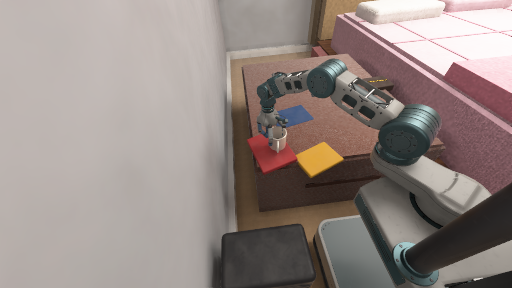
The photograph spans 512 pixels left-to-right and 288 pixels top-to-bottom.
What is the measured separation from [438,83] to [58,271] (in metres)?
1.608

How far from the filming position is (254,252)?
660 mm

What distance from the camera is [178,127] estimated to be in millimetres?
531

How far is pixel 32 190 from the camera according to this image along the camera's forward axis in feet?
0.542

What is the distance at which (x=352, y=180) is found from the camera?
3.764 ft

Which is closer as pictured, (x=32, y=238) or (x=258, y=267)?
(x=32, y=238)

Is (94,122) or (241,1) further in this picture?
(241,1)

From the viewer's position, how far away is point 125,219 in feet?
0.905

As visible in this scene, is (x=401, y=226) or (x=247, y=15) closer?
(x=401, y=226)

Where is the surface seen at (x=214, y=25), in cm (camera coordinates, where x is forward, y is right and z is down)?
(175.4, -36.4, -104.1)

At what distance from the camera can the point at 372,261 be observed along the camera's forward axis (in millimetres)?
879

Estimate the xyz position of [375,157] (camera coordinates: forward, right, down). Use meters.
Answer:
(0.597, 0.357, 0.040)

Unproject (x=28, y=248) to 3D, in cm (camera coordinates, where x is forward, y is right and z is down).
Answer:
(15.7, -17.9, 8.2)

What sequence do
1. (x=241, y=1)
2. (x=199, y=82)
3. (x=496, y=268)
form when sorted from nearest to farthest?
(x=496, y=268)
(x=199, y=82)
(x=241, y=1)

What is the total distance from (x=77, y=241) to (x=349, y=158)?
106.1cm

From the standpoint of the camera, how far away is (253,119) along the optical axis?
126.3 centimetres

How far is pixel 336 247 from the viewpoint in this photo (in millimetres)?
926

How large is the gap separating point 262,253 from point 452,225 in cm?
49.8

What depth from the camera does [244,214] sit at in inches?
52.20

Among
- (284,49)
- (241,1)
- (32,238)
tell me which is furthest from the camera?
(284,49)

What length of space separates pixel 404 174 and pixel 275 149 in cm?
56.8

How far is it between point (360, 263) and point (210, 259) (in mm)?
656

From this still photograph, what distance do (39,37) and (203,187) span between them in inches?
22.97
